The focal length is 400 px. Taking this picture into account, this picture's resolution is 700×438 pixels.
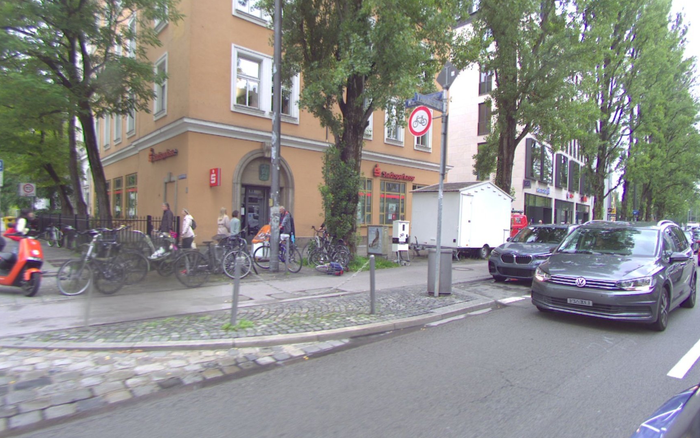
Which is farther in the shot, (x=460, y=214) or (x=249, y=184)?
(x=249, y=184)

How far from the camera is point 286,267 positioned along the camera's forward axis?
33.5 ft

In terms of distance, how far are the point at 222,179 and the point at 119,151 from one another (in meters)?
10.5

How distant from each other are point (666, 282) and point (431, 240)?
1046 cm

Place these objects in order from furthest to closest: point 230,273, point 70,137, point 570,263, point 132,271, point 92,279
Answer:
point 70,137, point 230,273, point 570,263, point 132,271, point 92,279

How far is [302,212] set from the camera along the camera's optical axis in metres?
18.7

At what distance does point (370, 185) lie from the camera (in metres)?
22.3

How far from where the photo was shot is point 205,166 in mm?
15563

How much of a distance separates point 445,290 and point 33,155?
891 inches

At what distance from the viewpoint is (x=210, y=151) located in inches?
617

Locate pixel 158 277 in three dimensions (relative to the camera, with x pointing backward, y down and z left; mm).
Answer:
(-5402, 765, 2624)

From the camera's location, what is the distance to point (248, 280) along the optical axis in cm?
913

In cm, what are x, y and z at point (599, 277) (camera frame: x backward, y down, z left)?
(-627, 84, -374)

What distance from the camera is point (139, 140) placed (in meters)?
19.0

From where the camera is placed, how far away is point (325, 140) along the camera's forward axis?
1924 cm

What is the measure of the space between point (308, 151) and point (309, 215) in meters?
2.90

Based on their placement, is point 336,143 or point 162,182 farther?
point 162,182

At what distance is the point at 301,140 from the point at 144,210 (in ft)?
27.3

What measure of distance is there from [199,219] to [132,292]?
10.7 m

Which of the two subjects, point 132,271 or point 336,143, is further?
point 336,143

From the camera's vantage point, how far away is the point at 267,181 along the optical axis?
1751cm

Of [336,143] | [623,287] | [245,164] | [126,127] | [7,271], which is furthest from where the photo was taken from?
[126,127]

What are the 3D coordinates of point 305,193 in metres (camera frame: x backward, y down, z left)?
(-18.88, -1.13, 2.11)
